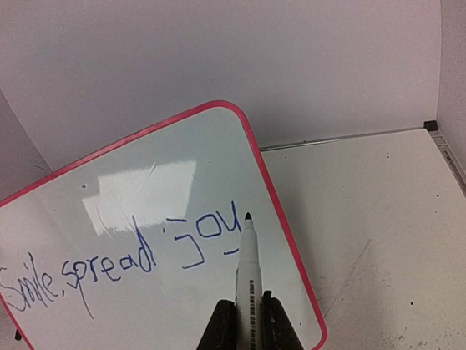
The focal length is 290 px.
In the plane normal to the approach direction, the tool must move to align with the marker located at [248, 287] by 0.1 inches to the left and 0.3 inches up.
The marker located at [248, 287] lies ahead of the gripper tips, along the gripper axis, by 0.2 inches.
